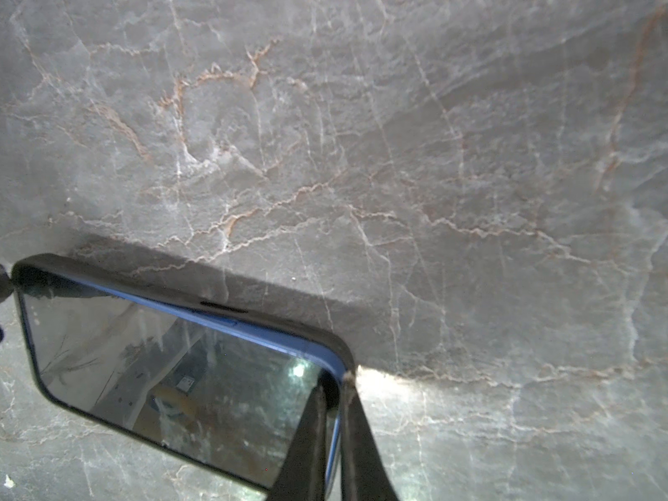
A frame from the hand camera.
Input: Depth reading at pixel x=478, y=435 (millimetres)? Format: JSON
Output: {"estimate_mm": 105}
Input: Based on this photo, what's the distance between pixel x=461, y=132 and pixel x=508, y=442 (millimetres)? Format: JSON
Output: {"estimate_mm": 102}
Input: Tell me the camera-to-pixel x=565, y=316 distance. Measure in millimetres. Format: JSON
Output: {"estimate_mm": 90}
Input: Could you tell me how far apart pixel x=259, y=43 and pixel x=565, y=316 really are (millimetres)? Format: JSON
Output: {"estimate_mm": 128}
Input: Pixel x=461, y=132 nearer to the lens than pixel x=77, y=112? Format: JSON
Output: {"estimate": true}
